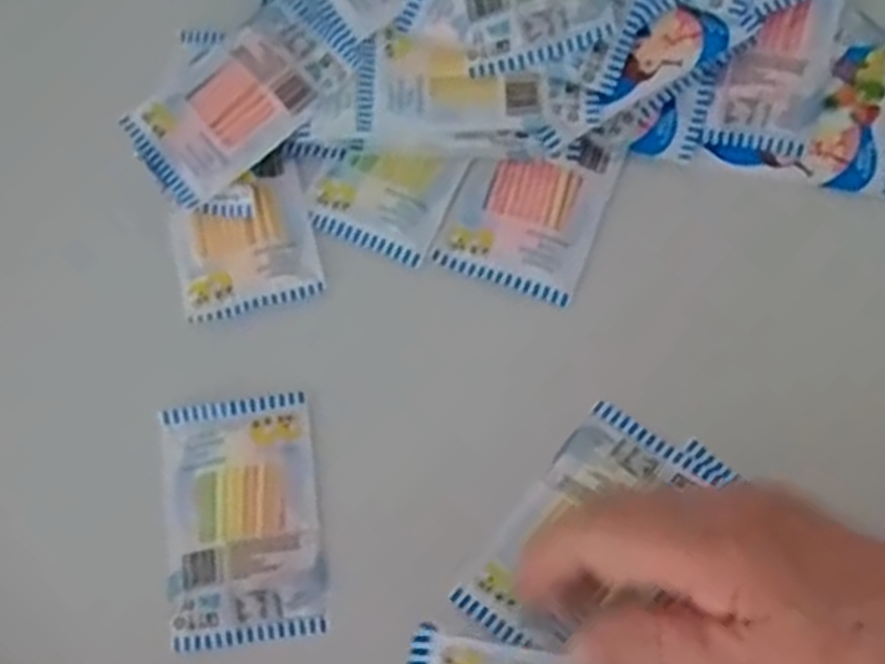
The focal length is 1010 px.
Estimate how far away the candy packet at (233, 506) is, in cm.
42.2
